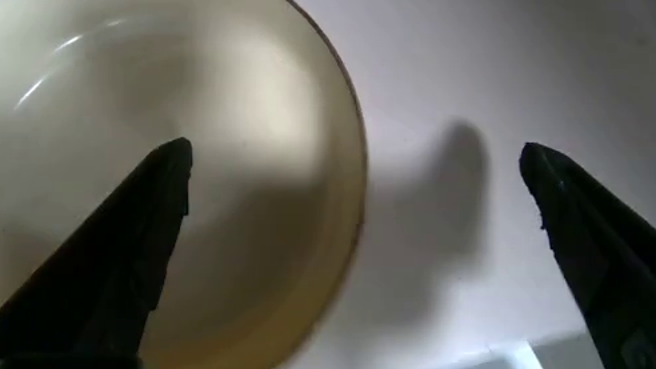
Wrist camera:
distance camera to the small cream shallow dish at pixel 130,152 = 17.3 cm
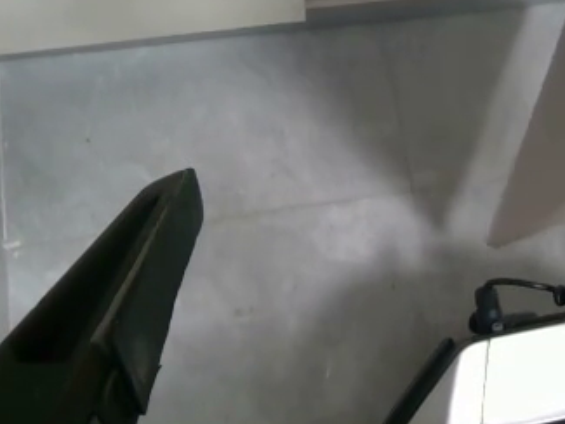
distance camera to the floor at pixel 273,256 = 79.7 cm
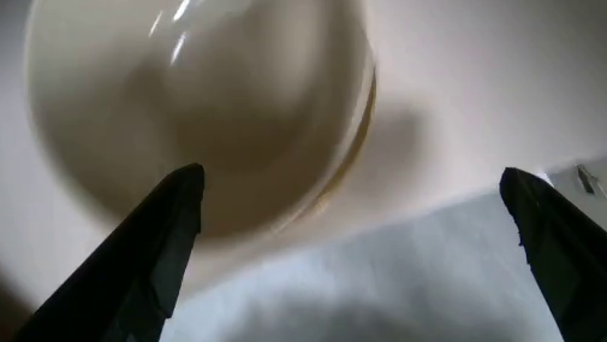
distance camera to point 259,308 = 67.8 cm
